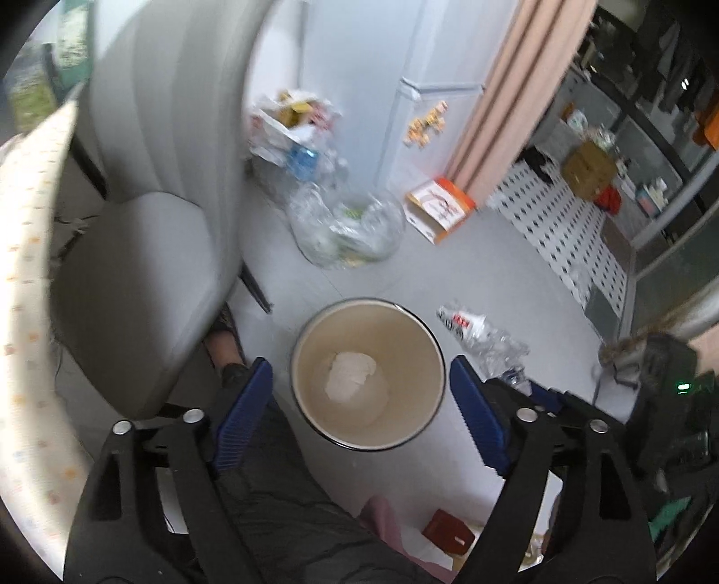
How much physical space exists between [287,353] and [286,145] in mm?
649

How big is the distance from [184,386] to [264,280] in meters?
0.439

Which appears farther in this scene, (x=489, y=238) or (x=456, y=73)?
(x=489, y=238)

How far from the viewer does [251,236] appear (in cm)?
96.9

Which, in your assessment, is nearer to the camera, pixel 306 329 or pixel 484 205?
pixel 306 329

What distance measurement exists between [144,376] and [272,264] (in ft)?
2.147

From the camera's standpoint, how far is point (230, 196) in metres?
0.319

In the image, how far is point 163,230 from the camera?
429mm

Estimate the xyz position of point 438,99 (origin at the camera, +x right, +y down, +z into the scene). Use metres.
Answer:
(0.236, -0.561, 0.664)

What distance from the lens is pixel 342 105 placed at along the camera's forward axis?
31.18 inches

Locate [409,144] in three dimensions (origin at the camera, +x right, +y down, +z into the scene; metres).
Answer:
(0.157, -0.446, 0.773)

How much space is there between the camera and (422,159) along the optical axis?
902 millimetres

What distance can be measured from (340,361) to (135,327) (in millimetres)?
440

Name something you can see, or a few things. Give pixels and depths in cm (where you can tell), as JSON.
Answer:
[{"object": "red label", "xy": [461, 320]}, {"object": "grey floor", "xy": [494, 279], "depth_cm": 106.0}, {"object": "small red-brown box", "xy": [449, 535]}]

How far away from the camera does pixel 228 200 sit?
32.2 centimetres

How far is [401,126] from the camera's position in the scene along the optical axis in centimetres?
69.4

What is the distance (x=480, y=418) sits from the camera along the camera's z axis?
3.07 inches

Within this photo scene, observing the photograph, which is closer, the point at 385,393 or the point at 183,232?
the point at 183,232
